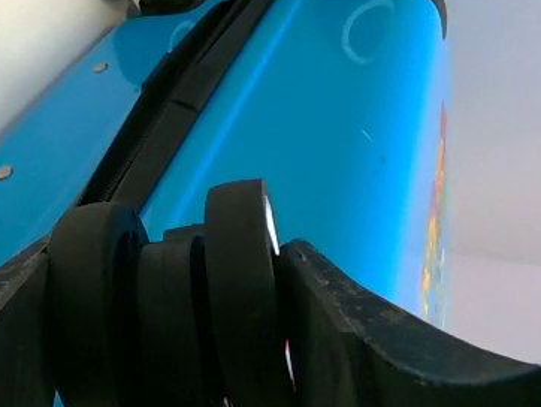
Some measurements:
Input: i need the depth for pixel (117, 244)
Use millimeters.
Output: 123 millimeters
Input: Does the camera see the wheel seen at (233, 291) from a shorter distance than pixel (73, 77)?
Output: yes
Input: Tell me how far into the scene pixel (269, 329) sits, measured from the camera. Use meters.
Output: 0.116 meters
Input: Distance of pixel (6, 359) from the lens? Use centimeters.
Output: 9.0 centimeters
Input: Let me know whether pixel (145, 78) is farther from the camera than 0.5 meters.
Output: no
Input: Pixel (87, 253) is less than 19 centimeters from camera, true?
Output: yes
